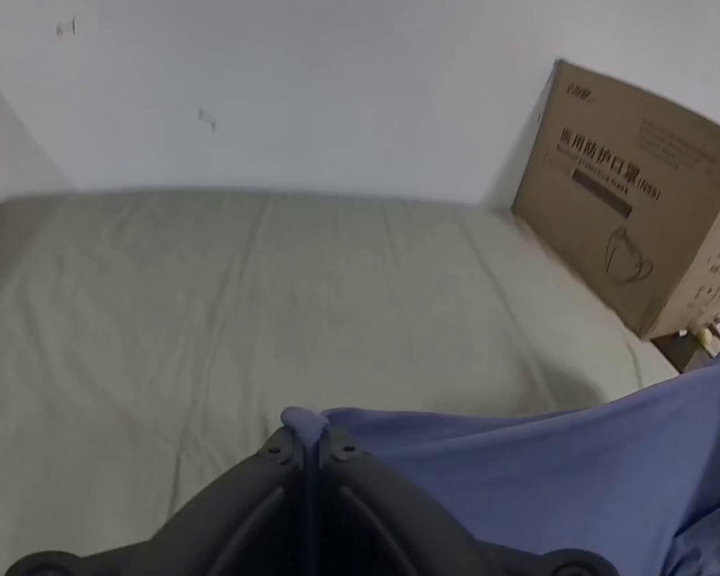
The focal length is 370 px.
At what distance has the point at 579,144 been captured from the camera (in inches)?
34.26

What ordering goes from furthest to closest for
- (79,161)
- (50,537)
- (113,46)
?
1. (79,161)
2. (113,46)
3. (50,537)

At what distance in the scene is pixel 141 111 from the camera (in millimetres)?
680

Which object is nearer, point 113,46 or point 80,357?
point 80,357

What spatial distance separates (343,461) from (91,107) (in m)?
0.92

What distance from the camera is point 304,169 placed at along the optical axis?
35.16 inches

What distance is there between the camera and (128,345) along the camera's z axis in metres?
0.43

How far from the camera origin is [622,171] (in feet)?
2.46

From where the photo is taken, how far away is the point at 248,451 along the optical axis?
0.37m

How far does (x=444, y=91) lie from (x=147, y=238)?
0.79 metres

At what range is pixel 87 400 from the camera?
350 millimetres

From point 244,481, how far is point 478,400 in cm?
47.1

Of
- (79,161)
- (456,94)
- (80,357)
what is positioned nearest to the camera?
(80,357)

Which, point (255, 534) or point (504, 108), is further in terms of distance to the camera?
point (504, 108)

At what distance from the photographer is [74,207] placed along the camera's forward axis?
66.2 cm

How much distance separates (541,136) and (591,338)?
649mm

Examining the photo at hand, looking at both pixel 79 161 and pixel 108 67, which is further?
pixel 79 161

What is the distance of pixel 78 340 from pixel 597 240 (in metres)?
1.10

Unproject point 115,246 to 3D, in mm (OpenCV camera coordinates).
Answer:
(-448, -75, 589)

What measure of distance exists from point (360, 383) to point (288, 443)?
38.8 centimetres

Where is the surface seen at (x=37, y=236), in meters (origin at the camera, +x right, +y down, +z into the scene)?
(-0.641, -0.100, 0.556)

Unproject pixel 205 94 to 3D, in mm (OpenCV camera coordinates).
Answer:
(-333, -431, 708)

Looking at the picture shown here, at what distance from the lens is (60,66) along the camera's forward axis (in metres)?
0.54
